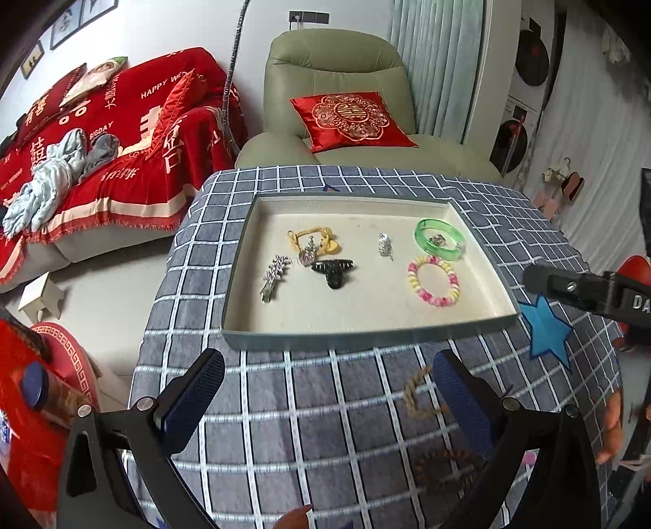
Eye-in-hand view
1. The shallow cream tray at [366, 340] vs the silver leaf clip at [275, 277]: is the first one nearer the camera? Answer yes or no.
yes
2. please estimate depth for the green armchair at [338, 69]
91.7 centimetres
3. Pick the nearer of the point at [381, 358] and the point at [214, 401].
the point at [214, 401]
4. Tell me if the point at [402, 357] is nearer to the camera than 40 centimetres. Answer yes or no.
yes
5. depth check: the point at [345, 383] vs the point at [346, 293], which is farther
the point at [346, 293]
